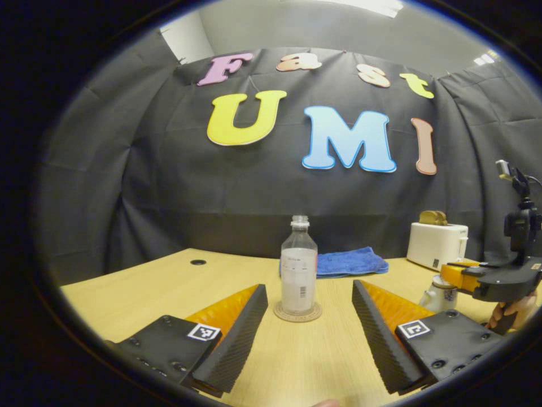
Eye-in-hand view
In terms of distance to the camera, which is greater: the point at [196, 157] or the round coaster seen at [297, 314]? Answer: point at [196, 157]
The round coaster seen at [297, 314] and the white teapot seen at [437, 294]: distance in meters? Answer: 0.270
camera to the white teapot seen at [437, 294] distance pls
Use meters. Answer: 0.172
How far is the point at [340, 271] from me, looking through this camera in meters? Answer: 0.489
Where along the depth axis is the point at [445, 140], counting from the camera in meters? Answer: 0.538
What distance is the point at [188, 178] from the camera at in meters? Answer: 0.753
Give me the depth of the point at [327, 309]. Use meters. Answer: 0.303
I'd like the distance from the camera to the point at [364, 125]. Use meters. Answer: 0.623
